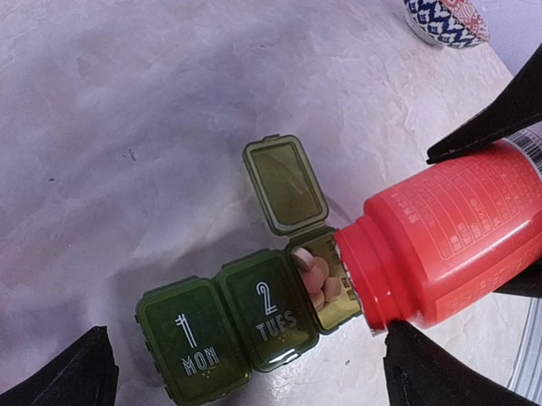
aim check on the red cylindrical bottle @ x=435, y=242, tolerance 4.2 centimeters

No

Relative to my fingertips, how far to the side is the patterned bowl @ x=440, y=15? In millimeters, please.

Should be 175 millimeters to the right.

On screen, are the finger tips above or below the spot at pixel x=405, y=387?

In the frame, the finger tips are above the spot at pixel x=405, y=387.

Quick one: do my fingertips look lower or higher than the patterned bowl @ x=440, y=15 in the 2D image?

The fingertips are lower in the 2D image.

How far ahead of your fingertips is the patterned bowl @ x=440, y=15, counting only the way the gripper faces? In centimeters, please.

Still 21.3 centimeters.

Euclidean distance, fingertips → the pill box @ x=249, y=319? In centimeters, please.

Around 1.1 centimeters to the pill box @ x=249, y=319.

